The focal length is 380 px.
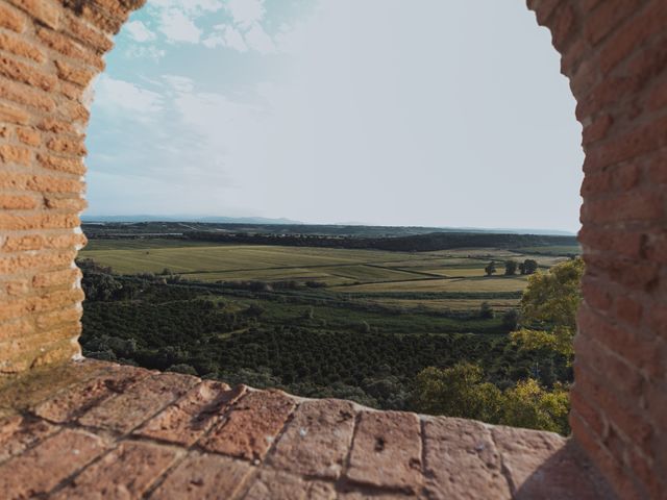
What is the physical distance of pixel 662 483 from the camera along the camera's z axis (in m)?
1.38

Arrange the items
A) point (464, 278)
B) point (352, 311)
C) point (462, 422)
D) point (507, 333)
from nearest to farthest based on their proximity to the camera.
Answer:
point (462, 422), point (507, 333), point (352, 311), point (464, 278)

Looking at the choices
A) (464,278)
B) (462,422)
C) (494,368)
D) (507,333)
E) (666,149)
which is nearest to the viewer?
(666,149)

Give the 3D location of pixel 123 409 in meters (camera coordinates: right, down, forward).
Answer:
(-1.21, 0.92, 2.16)

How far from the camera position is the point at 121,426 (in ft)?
6.57

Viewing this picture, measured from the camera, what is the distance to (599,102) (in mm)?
1773

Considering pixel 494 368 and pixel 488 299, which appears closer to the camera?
pixel 494 368

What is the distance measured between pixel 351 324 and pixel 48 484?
46342mm

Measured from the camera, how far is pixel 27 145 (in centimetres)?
236

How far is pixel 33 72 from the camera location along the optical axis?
7.72 ft

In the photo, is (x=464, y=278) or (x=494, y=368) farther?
(x=464, y=278)

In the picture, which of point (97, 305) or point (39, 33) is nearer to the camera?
point (39, 33)

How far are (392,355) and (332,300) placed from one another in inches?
802

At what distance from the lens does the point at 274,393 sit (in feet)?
8.11

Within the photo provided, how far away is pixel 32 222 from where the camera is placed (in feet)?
8.02

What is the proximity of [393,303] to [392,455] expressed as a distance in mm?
53701

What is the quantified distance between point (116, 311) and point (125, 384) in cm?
5264

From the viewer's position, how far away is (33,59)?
234cm

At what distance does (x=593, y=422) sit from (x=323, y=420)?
138 cm

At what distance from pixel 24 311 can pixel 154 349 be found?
1543 inches

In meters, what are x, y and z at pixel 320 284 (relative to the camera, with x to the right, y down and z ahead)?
(-2.27, 6.07, 65.31)

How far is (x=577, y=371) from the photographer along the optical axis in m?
2.02

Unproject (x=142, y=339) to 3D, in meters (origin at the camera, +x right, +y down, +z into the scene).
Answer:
(-20.02, 9.33, 39.31)
